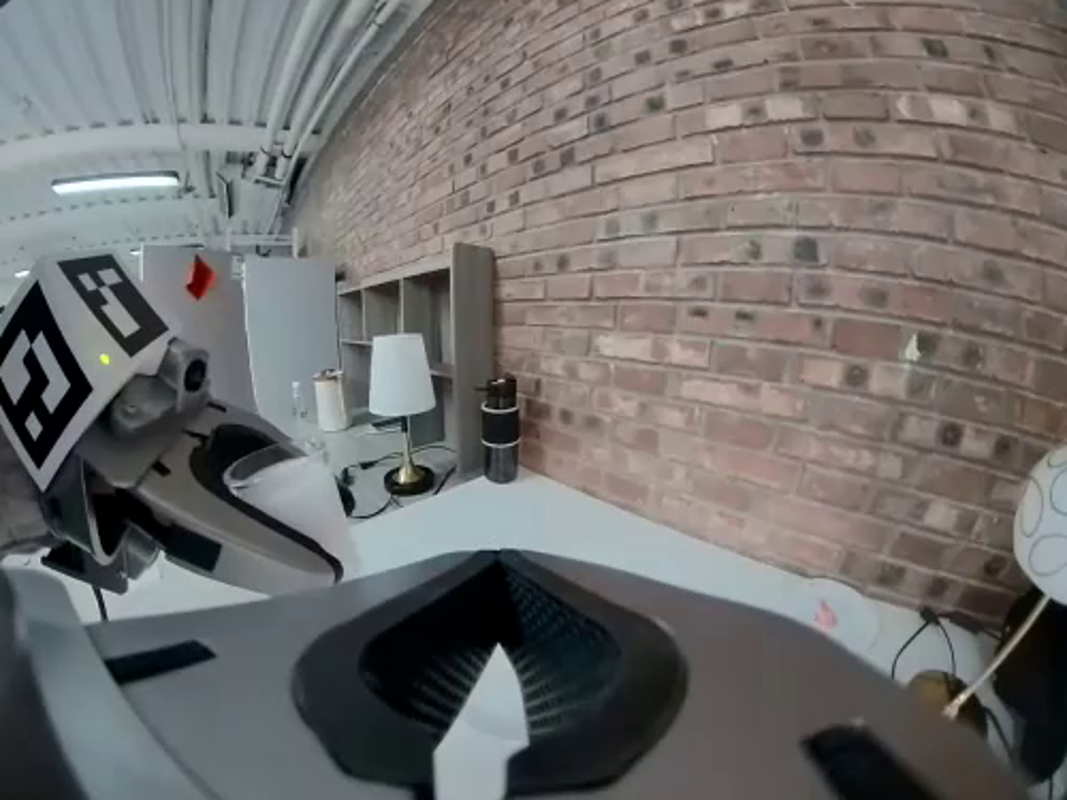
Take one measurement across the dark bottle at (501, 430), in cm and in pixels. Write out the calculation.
Physical size ~ 25.2 cm
Edges: (501, 376), (501, 481)
Size in the image = 481 - 376 = 105 px
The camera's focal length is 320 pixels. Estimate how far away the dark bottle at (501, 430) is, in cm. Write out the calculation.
Distance from the camera = focal length * physical size / size in the image = 320 * 25.2 / 105 = 76.8 cm
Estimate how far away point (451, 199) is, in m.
0.898
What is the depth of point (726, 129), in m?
0.368
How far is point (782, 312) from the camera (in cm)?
38.4
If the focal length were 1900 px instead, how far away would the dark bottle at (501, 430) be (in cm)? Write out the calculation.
Distance from the camera = focal length * physical size / size in the image = 1900 * 25.2 / 105 = 456.0 cm
